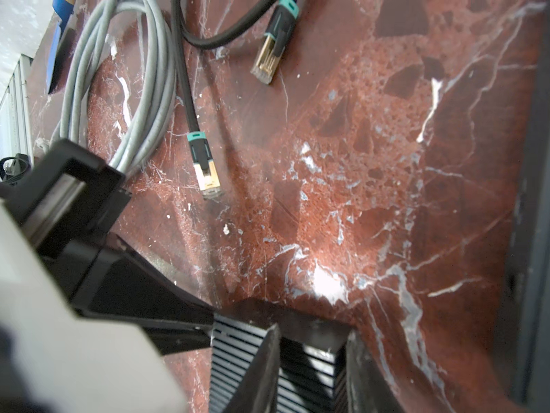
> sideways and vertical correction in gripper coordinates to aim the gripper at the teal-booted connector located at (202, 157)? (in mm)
Left by 64 mm, up by 49 mm.
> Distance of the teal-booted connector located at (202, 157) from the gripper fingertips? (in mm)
About 114 mm.
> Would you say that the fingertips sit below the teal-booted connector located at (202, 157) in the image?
Yes.
